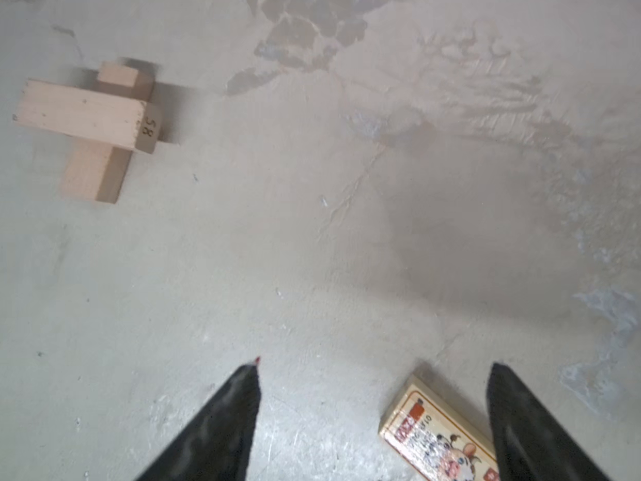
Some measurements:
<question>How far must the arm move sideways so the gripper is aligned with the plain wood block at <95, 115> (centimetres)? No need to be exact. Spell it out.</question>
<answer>Left: fifteen centimetres.</answer>
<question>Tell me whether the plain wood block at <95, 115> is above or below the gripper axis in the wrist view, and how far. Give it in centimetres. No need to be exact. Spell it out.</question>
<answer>Up: four centimetres.</answer>
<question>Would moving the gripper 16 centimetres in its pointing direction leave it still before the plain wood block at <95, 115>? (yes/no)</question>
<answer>No.</answer>
